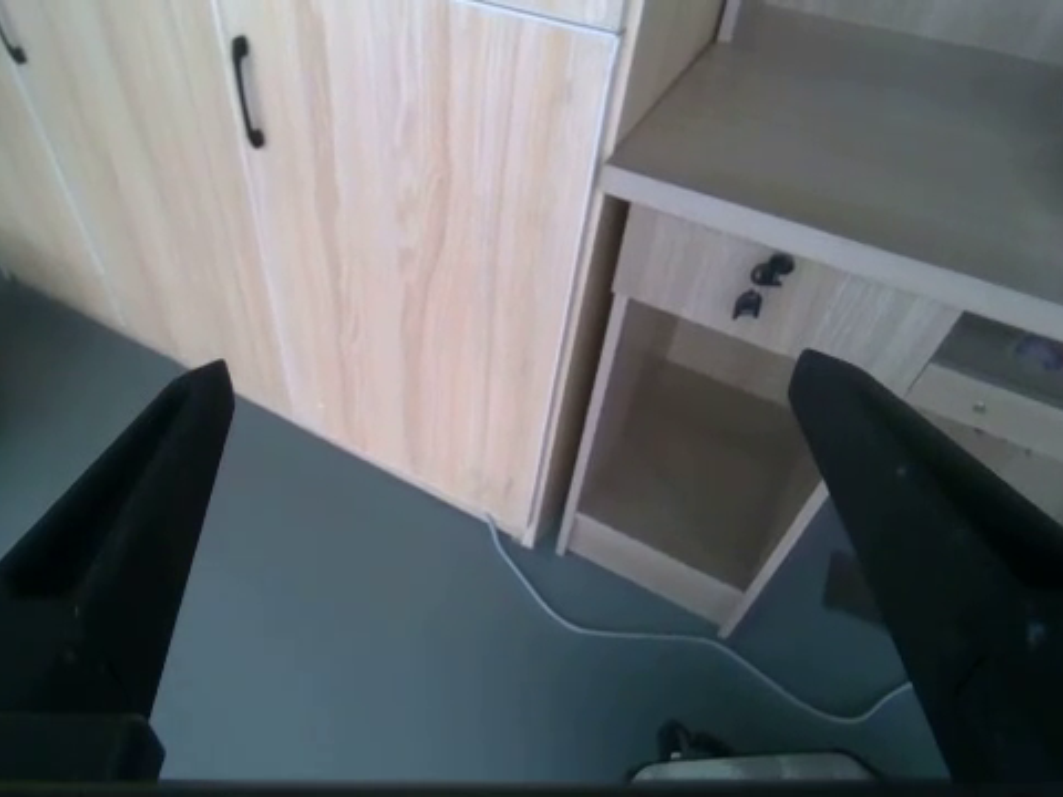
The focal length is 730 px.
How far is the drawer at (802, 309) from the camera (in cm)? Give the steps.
Actual span ≈ 28.6 cm
Endpoints: (623, 251), (932, 351)
Apparent span = sqrt((932 - 623)^2 + (351 - 251)^2) = 325 px
Depth = focal length * actual span / apparent span = 730 * 28.6 / 325 = 64.2 cm
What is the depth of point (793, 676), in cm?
104.5
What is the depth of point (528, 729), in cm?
100.0
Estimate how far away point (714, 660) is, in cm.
105.8
